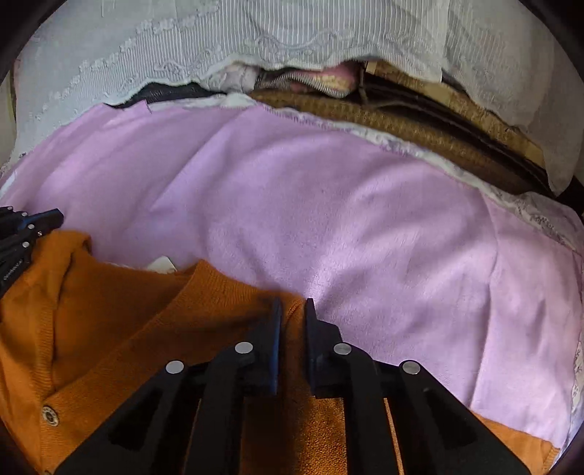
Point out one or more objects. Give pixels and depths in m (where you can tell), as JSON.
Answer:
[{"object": "woven brown mat", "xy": [402, 128], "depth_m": 0.283}, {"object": "white tag", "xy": [161, 264]}, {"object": "cardigan", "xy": [128, 311], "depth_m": 0.104}, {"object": "pink sheet", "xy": [365, 227], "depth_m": 0.117}]

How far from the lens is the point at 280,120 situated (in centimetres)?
17.3

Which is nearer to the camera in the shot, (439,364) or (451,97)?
(439,364)

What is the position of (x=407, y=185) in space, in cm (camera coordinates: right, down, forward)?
(7.8, -4.3, 13.6)

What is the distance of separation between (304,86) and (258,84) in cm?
8.1

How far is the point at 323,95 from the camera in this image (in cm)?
30.5

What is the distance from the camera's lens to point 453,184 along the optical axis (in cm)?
14.7

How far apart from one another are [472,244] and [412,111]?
279mm

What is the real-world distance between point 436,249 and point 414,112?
0.296 metres

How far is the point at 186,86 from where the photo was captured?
0.329m

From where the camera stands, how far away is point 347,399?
5.4 cm

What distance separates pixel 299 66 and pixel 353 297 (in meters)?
0.348

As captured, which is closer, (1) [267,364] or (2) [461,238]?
(1) [267,364]

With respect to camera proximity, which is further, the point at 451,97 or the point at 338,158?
the point at 451,97

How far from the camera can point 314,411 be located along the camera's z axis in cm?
7.5

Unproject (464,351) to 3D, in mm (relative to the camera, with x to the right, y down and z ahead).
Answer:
(91, 54, 84)

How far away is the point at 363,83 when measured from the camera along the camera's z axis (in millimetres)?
275

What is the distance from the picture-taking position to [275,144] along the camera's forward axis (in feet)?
0.509
